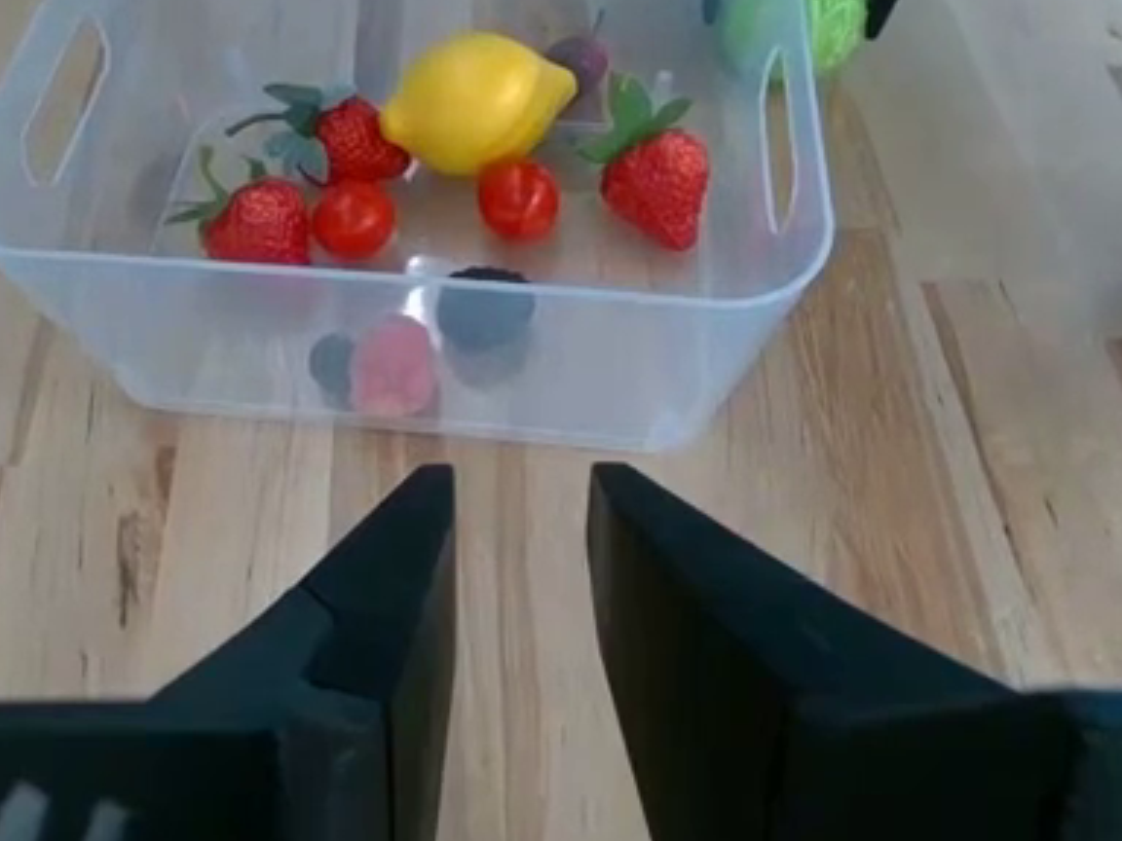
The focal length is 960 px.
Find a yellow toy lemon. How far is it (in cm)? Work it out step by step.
Pixel: (468, 115)
Endpoints: (412, 61), (536, 144)
Size in pixels = √((536 - 412)² + (144 - 61)²) = 149 px
Physical size ≈ 4.5 cm
Distance from the camera = focal length · physical size / size in pixels = 960 · 4.5 / 149 = 29.0 cm
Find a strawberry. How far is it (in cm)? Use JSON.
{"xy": [655, 176], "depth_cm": 28.2}
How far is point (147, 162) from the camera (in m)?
0.32
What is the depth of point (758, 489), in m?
0.26
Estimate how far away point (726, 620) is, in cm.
6.9
